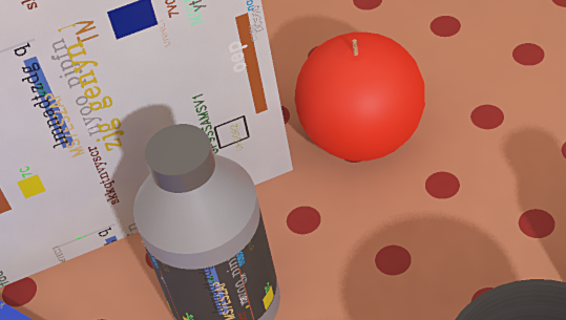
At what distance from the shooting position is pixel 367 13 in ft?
2.29

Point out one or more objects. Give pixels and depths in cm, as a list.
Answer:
- bottle (206, 239): 47.9 cm

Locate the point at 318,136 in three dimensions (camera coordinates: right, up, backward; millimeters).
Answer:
(20, 13, -589)

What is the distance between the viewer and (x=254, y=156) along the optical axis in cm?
59.9

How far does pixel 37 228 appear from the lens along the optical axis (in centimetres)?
57.1

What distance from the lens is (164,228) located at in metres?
0.48

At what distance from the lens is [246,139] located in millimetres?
585

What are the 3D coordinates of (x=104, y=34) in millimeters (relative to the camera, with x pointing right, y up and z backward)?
(-84, 59, -494)

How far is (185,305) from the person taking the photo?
1.714 feet

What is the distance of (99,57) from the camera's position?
502 mm

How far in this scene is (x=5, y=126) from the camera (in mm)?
511
